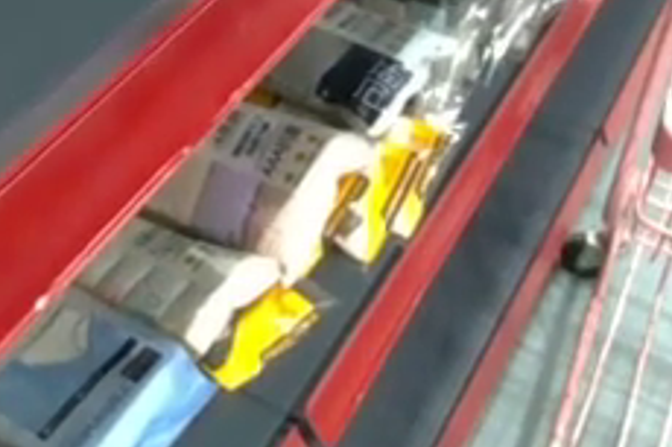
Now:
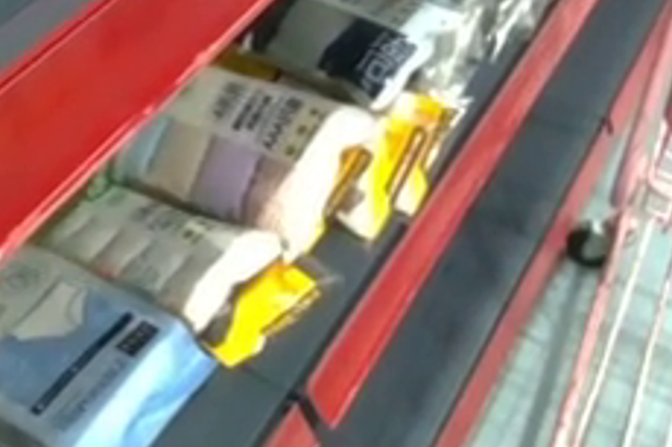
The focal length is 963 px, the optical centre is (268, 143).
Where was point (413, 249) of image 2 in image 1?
[411, 267]
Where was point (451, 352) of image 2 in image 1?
[447, 364]
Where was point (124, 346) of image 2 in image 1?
[128, 371]
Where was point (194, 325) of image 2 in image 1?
[195, 350]
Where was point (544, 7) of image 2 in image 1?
[539, 29]
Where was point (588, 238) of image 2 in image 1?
[583, 249]
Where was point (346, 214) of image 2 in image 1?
[343, 238]
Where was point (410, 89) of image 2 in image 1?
[406, 114]
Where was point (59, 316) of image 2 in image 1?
[65, 342]
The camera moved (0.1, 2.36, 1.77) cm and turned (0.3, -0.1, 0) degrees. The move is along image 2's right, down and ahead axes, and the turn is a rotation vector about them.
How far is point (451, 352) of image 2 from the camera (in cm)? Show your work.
In image 1: (447, 364)
Lens distortion: small
Without the rotation = (447, 364) rotated by (-0.3, 0.1, 0) degrees = (449, 369)
Shift in y = 369 - 352 = 17 px
Pixels from centre = 369 - 143 = 226 px
Depth = (focal length * move down - pixels from centre * move ahead) / shift = (963 * 2.36 - 226 * 1.77) / 17 = (2272.68 - 400.02) / 17 = 1872.66 / 17 = 110.2 cm
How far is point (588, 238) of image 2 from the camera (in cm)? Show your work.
In image 1: (583, 249)
Lens distortion: small
Without the rotation = (583, 249) rotated by (-0.3, 0.1, 0) degrees = (585, 254)
Shift in y = 254 - 238 = 16 px
Pixels from centre = 254 - 143 = 111 px
Depth = (focal length * move down - pixels from centre * move ahead) / shift = (963 * 2.36 - 111 * 1.77) / 16 = (2272.68 - 196.47) / 16 = 2076.21 / 16 = 129.8 cm
